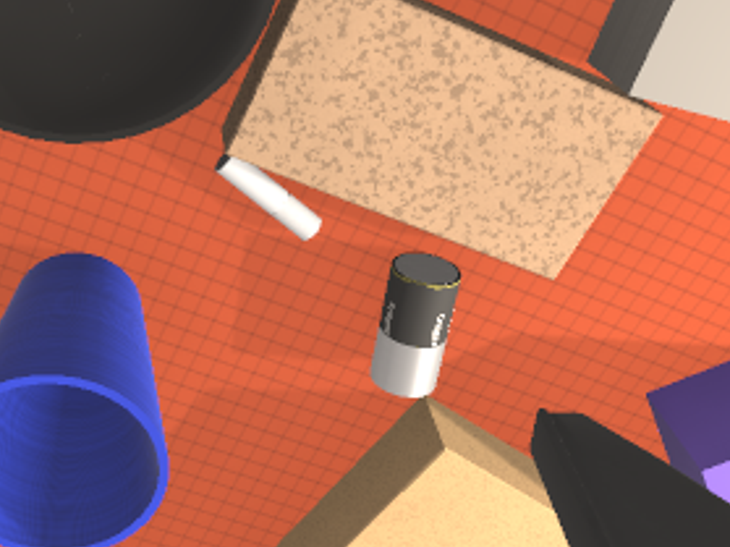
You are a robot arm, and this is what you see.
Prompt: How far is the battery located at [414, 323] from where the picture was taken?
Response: 37.2 cm

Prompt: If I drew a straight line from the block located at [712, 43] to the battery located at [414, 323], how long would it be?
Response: 13.5 cm

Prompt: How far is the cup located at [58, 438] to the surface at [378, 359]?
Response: 12.5 cm

